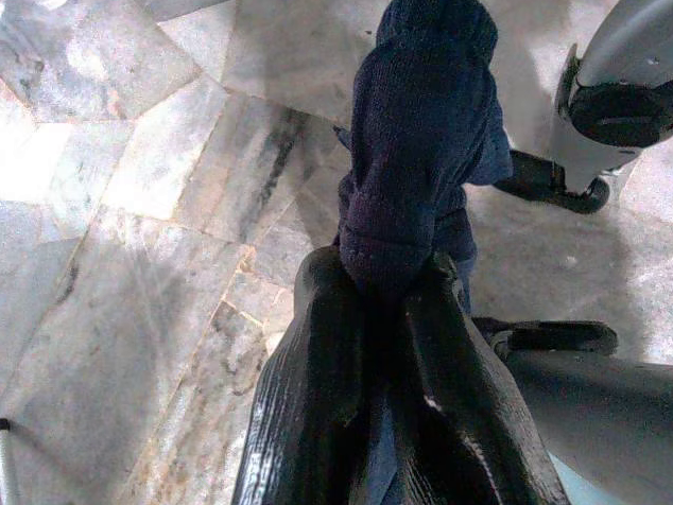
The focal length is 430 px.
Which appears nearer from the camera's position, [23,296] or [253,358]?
[253,358]

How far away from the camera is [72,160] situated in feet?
2.845

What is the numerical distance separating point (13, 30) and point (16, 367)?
2.311 ft

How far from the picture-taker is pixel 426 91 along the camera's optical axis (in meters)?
0.075

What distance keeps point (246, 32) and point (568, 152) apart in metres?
0.645

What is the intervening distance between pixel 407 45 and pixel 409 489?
0.075 metres

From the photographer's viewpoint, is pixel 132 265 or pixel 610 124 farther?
pixel 132 265

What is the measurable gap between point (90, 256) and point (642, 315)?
0.979 metres

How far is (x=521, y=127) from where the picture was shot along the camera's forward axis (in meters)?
0.714

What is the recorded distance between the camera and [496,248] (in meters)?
0.704

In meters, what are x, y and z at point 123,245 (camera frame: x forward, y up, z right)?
(0.831, 0.013, -0.411)

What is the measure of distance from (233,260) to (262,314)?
11.3 centimetres

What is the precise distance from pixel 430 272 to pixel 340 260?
0.054 ft

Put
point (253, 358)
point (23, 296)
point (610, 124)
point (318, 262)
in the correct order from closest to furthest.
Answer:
point (318, 262) < point (610, 124) < point (253, 358) < point (23, 296)

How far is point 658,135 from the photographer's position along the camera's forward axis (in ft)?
1.111

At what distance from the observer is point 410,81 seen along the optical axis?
0.075m

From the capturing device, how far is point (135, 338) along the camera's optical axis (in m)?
0.810

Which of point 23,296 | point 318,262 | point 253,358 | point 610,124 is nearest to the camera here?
point 318,262

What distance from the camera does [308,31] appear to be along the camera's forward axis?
2.637ft

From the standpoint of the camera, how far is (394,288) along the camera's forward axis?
73mm

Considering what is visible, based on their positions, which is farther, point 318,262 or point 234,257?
point 234,257

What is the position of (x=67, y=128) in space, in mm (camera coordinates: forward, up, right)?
(875, 253, -549)

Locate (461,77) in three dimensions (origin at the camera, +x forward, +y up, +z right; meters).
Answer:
(0.078, 0.032, 0.023)
